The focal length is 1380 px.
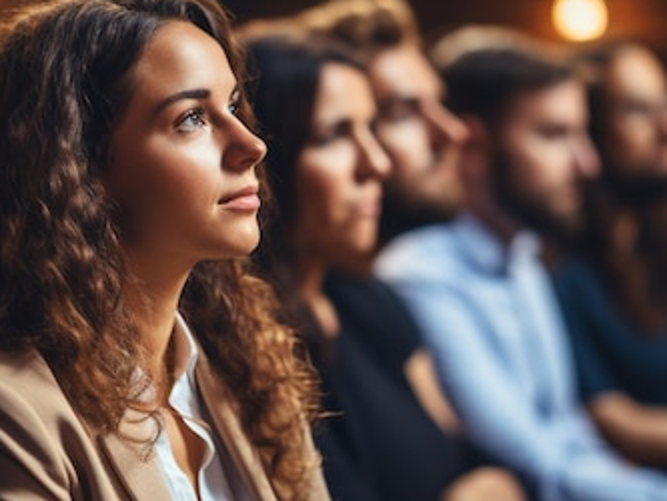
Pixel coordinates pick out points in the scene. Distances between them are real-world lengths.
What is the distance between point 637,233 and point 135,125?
2.56 metres

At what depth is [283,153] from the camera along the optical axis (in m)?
2.35

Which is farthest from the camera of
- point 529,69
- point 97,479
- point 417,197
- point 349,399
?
point 529,69

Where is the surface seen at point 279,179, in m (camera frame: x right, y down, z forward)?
(-0.09, -0.12, 2.37)

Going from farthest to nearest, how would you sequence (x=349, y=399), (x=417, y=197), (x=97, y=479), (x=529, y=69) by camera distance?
(x=529, y=69)
(x=417, y=197)
(x=349, y=399)
(x=97, y=479)

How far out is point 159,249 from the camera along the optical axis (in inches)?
60.7

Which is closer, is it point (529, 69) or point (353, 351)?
point (353, 351)

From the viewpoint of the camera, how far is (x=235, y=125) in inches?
60.8

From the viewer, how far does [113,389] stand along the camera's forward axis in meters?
1.48

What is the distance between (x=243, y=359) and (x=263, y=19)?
4.99m

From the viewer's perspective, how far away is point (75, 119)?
1.48m

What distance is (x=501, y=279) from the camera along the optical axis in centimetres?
315

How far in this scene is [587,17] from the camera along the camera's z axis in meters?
5.99

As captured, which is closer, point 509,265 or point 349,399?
point 349,399

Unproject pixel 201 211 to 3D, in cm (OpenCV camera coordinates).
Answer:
(-14, -4, 151)

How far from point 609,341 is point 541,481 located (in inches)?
28.5

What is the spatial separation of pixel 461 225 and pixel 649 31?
135 inches

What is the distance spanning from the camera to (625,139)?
13.0 ft

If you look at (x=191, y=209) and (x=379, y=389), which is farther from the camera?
(x=379, y=389)

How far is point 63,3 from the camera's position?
5.03ft

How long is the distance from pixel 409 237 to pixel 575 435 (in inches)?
23.7

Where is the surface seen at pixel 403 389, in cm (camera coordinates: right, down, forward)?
(13, 25, 252)

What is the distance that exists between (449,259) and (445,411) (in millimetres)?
353
